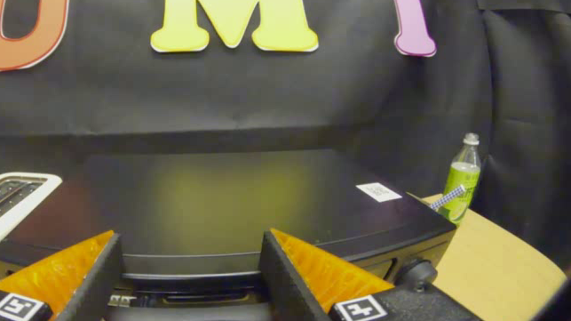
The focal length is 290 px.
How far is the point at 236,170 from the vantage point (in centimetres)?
28.2

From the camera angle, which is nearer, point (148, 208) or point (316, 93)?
point (148, 208)

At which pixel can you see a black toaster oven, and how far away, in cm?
[226, 204], 21.3 cm

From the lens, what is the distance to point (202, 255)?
150mm

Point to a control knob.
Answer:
(415, 272)

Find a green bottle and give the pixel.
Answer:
(461, 178)

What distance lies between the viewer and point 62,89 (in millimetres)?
390

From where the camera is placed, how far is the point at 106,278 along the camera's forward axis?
0.101 metres

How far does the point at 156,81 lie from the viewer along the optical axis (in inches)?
17.97

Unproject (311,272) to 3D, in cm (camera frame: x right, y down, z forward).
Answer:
(1.4, 5.3, 11.4)

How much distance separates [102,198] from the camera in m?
0.194

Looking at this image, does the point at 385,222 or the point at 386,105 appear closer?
the point at 385,222

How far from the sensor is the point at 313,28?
1.819ft

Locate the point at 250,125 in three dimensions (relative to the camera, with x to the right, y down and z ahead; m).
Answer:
(-0.062, -0.071, 0.520)

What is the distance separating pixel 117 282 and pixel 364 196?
194 mm

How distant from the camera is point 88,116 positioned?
41.6cm

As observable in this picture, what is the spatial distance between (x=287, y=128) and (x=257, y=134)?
6.0 centimetres

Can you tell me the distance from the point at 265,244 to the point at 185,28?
48.5cm

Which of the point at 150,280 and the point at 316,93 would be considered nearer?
the point at 150,280

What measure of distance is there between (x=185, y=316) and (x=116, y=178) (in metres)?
0.175

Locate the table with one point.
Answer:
[510,284]
